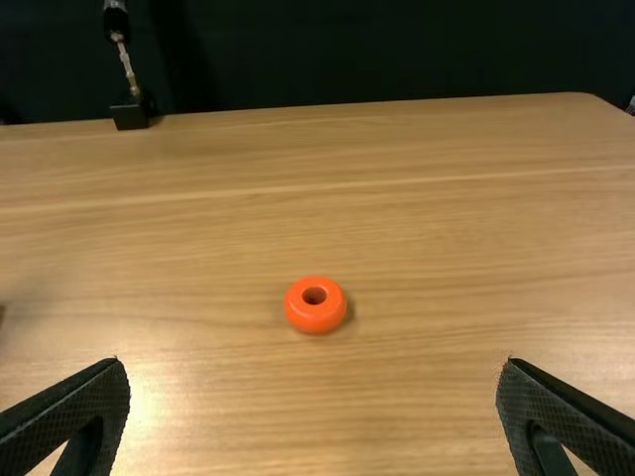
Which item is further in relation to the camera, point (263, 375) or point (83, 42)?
point (83, 42)

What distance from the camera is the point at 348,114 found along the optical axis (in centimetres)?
56.2

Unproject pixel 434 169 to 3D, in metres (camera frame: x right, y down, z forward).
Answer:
(0.138, -0.080, 0.433)

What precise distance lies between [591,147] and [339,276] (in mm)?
377

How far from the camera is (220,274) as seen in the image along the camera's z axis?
1.040ft

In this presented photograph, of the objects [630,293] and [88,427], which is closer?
[88,427]

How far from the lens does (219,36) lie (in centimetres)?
64.2

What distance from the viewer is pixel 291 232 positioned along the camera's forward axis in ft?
1.17

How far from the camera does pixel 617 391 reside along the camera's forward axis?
0.23 metres

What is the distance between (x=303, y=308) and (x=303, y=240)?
0.323 ft

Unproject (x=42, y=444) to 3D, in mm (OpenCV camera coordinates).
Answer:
(-47, 36, 67)

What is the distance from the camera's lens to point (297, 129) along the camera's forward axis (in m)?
0.53

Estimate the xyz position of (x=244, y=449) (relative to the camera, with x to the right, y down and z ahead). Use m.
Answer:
(-0.037, 0.116, 0.210)

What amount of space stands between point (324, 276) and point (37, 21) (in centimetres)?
68.3

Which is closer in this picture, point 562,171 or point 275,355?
point 275,355

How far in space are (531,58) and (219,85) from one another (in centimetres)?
54.5

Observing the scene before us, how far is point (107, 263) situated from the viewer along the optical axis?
0.33 metres

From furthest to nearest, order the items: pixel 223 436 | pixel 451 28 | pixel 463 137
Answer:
pixel 451 28
pixel 463 137
pixel 223 436

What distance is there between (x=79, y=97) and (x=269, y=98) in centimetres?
35.1

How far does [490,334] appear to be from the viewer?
26.2 cm

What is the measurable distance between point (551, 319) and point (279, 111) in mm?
454

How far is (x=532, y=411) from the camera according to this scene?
79 mm

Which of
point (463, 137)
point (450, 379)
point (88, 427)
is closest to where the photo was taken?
point (88, 427)
